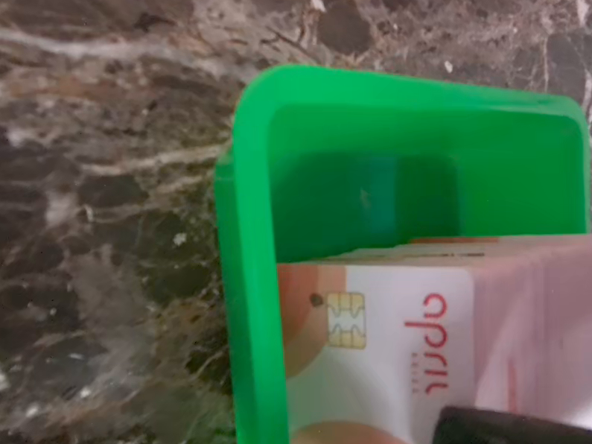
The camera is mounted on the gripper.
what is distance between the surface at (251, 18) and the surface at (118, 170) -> 0.044 metres
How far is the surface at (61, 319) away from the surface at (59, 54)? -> 0.047 metres
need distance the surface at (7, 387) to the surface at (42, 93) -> 0.051 metres
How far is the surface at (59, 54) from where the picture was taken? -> 0.107 metres
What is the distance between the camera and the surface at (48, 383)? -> 0.106 metres
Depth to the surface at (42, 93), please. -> 0.106 metres
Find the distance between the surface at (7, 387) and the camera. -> 0.104 metres
